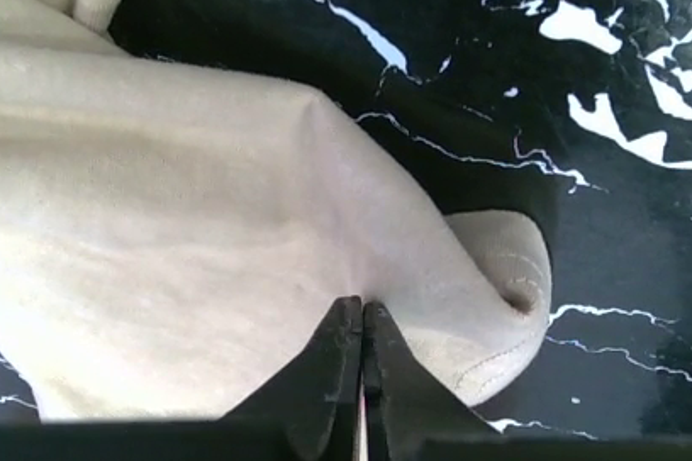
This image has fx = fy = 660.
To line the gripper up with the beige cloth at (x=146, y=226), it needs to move 0.050 m to the left.
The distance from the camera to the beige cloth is 0.149 m.
